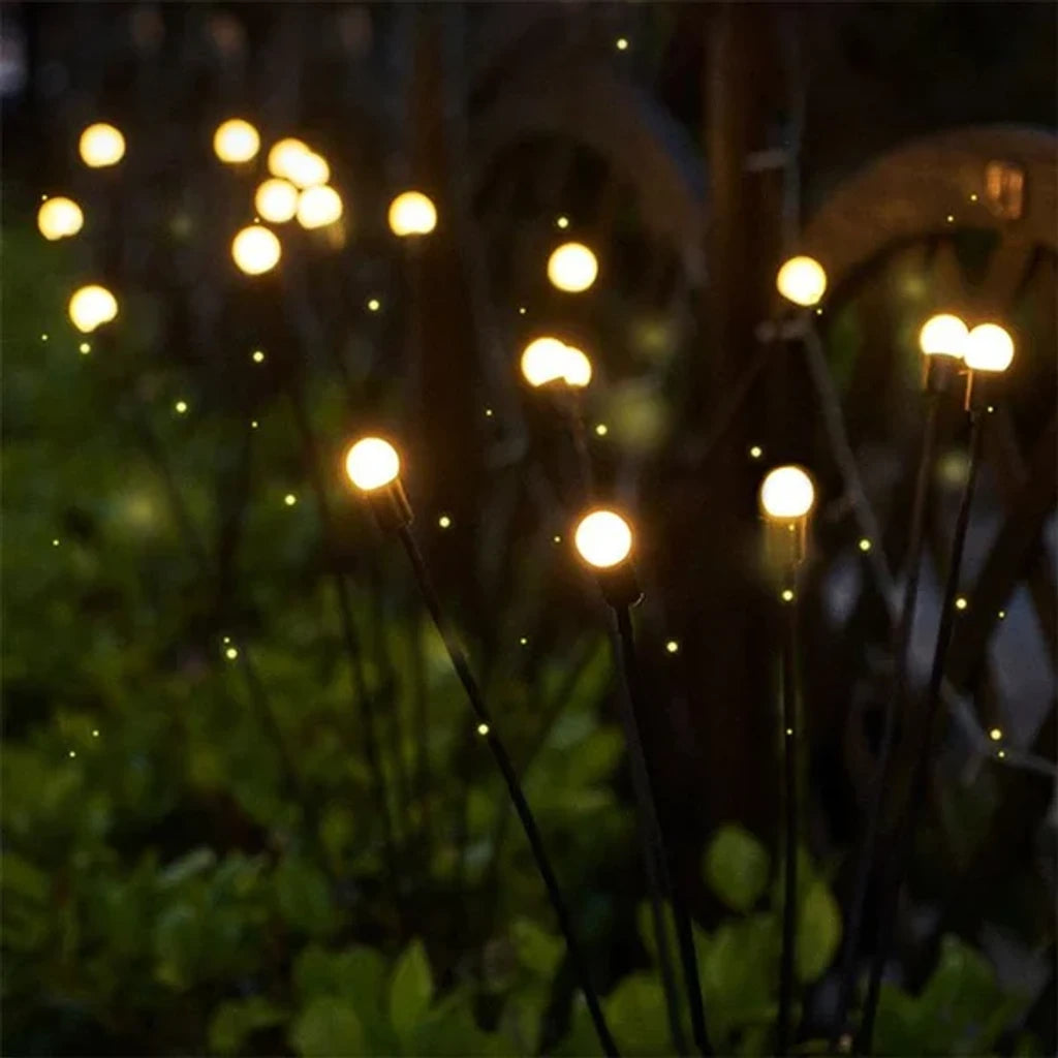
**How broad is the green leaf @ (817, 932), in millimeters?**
19

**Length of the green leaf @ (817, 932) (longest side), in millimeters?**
43

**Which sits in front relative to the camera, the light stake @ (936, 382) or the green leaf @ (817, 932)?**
light stake

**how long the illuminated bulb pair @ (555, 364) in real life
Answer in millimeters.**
27

